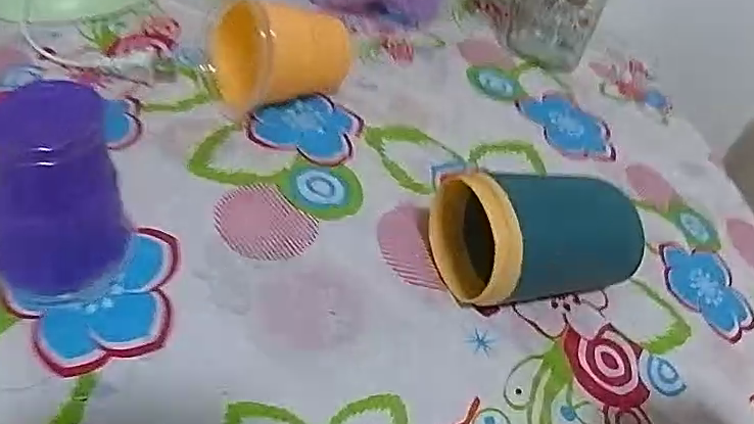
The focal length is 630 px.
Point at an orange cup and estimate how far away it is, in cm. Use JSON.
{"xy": [270, 52], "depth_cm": 33.7}
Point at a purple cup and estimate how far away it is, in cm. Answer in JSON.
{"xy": [59, 232], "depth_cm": 24.0}
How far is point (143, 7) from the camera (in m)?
0.46
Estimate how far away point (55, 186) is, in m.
0.23
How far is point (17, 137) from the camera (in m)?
0.22
